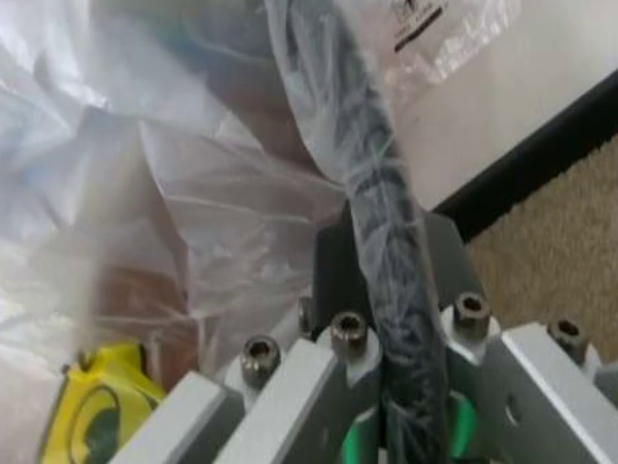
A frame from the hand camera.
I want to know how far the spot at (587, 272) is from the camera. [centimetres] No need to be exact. 37 cm
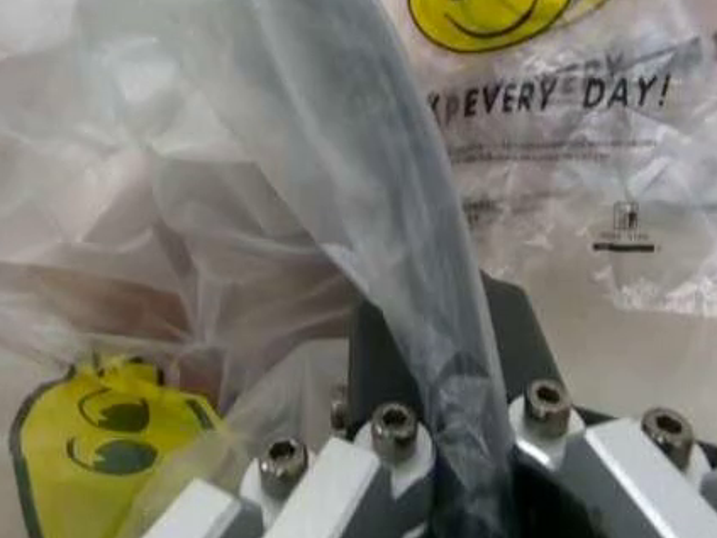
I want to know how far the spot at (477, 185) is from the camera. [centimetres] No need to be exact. 40 cm
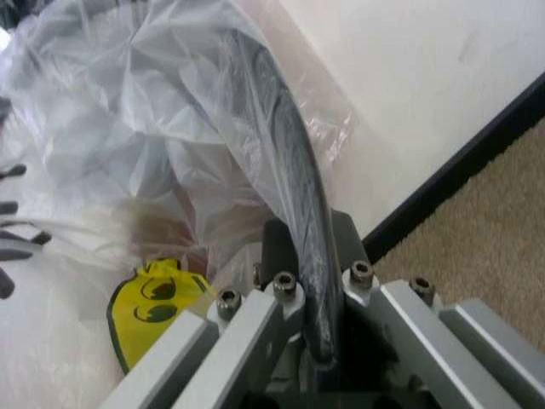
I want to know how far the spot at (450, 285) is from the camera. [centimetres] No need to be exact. 39 cm
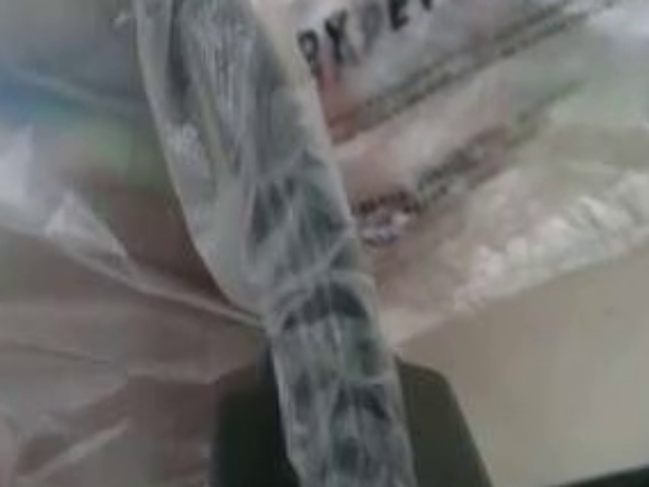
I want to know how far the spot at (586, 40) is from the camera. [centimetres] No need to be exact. 32 cm
